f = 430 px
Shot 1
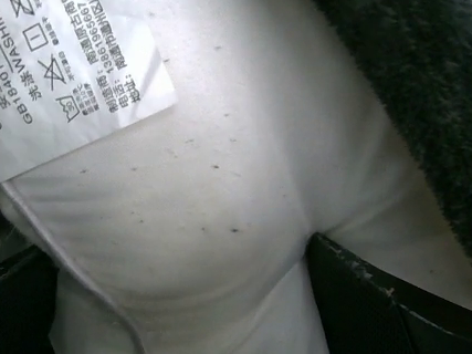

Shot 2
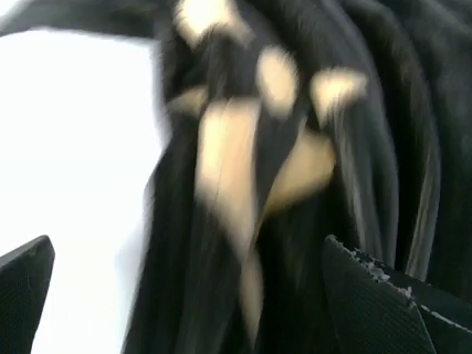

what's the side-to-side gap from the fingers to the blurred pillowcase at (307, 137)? Looks like 0.044 meters to the right.
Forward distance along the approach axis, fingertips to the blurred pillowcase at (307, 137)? About 0.032 meters along the axis.
